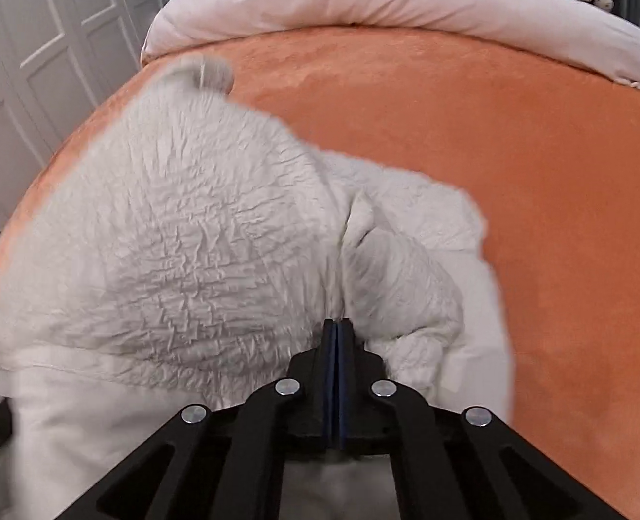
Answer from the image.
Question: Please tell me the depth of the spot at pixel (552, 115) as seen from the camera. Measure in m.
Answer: Estimated at 0.283 m.

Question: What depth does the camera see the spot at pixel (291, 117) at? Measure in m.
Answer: Somewhere near 0.327 m.

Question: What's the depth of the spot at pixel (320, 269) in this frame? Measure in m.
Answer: Around 0.127 m.

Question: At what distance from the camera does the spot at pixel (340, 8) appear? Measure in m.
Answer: About 0.516 m from the camera.

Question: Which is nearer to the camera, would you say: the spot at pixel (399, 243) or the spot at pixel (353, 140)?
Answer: The spot at pixel (399, 243), it seems.

